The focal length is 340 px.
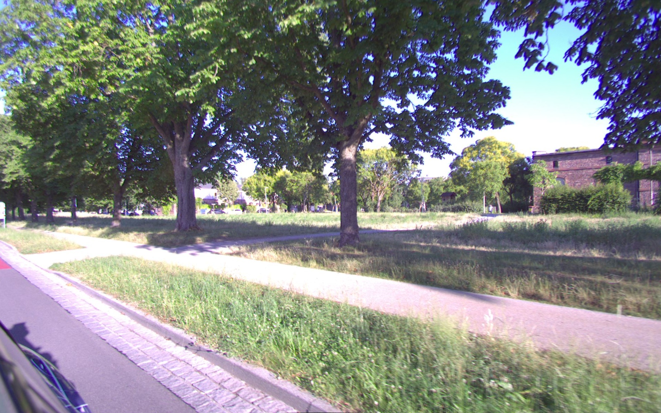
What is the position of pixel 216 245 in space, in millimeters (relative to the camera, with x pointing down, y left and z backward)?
(1585, 4405, -13941)

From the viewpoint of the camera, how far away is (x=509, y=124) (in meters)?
7.20

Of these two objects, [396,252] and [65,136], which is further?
[65,136]

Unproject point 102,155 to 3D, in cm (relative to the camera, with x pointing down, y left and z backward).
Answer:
(-300, 1371, -2113)

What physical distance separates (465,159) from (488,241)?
3382 centimetres

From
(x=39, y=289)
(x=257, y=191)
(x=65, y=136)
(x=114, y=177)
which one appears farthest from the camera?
(x=257, y=191)

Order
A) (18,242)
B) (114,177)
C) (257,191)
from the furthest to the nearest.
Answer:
1. (257,191)
2. (114,177)
3. (18,242)

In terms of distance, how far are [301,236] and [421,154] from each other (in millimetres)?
7010

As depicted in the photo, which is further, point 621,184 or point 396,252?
point 621,184

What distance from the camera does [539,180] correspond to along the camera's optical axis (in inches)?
1372

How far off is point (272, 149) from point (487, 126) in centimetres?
1207

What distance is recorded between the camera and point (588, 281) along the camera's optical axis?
5581mm

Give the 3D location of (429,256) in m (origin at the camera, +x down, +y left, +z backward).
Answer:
(1.20, -2.53, -8.36)

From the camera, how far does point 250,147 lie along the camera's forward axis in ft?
61.8

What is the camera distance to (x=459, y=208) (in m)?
37.6

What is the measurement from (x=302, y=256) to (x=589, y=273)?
20.8 ft

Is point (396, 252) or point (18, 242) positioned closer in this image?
point (396, 252)

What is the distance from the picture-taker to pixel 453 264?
744cm

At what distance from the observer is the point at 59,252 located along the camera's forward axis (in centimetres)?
1317

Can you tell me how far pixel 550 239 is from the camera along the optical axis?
12351mm

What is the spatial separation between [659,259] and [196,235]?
51.7 ft

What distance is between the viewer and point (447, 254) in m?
8.80

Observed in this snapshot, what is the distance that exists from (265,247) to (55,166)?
731 inches
